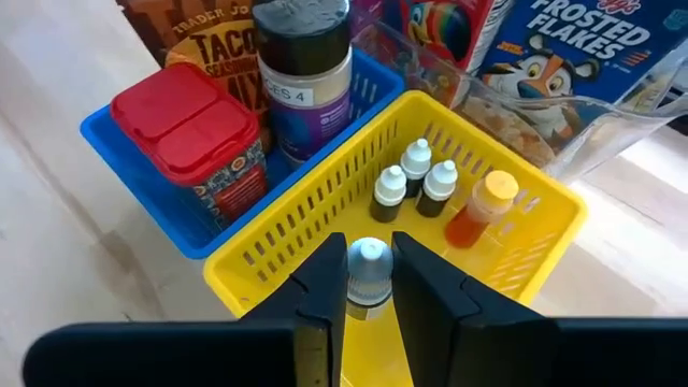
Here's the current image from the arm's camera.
Side to side, the width of the small white-capped bottle located at [441, 178] is about 1.6 cm.
The width across the yellow-capped bottle located at [496, 189] works out to 1.7 cm.
For the yellow-capped bottle located at [496, 189] versus the small white-capped bottle located at [441, 178], the deeper object is the small white-capped bottle.
As for the dark-lidded jar located at [302, 26] and the yellow basket, the farther away is the yellow basket.
